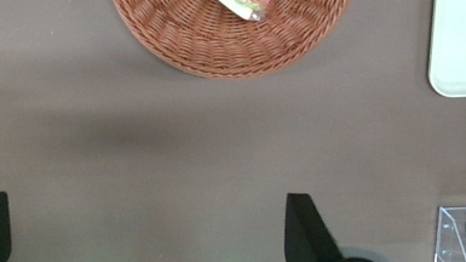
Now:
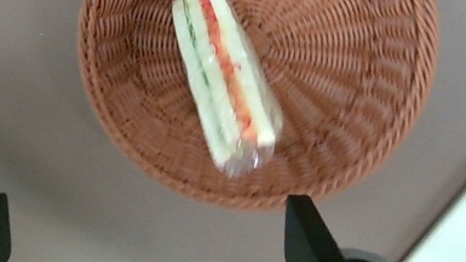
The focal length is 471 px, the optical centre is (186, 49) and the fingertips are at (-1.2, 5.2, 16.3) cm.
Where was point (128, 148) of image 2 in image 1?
[192, 65]
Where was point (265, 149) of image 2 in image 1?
out of view
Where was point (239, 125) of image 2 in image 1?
out of view
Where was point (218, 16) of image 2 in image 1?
out of view
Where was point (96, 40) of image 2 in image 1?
[130, 5]
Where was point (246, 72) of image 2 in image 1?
out of view
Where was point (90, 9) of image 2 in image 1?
out of view
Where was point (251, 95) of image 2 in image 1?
out of view
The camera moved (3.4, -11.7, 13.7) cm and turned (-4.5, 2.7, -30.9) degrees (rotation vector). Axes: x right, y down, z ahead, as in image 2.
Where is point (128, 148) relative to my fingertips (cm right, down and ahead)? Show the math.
Same point in image 1: (192, 65)
Lens distortion: small
Corrected for the turn = (192, 65) rotated by (4.5, -2.7, 30.9) degrees = (172, 25)
Parallax in y = 25 - 148 = -123 px
Pixels from centre = 25 - 49 = -24 px
Depth = (focal length × move down - pixels from centre × move ahead) / parallax = (471 × (-11.7) - (-24) × 13.7) / (-123) = (-5510.7 - (-328.8)) / (-123) = -5181.9 / (-123) = 42.1 cm
Right of the camera = (x - centre x) × depth / focal length = (128 - 186) × 42.1 / 471 = -5.2 cm
Down from the camera = (y - centre y) × depth / focal length = (148 - 49) × 42.1 / 471 = 8.8 cm
Offset = (right, down, depth) - fingertips = (-5.2, 8.8, 42.1) - (-1.2, 5.2, 16.3) = (-4.0, 3.6, 25.8) cm
Between the fingers? no
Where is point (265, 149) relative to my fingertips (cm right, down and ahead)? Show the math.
Same point in image 1: out of view, so can't triangulate
Estimated depth ≈ 33.0 cm
Right of the camera = (x - centre x) × depth / focal length = (265 - 186) × 33.0 / 471 = 5.5 cm
Down from the camera = (y - centre y) × depth / focal length = (149 - 49) × 33.0 / 471 = 7.0 cm
Offset = (right, down, depth) - fingertips = (5.5, 7.0, 33.0) - (-1.2, 5.2, 16.3) = (6.7, 1.8, 16.7) cm
Between the fingers? no
